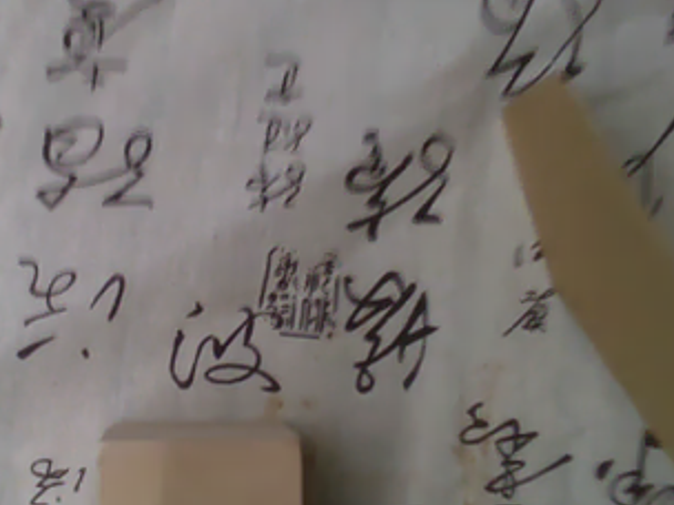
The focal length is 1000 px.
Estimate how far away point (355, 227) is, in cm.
35.1
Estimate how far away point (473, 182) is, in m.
0.354
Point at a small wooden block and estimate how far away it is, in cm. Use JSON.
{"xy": [198, 479], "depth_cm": 29.8}
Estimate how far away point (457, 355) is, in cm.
35.1
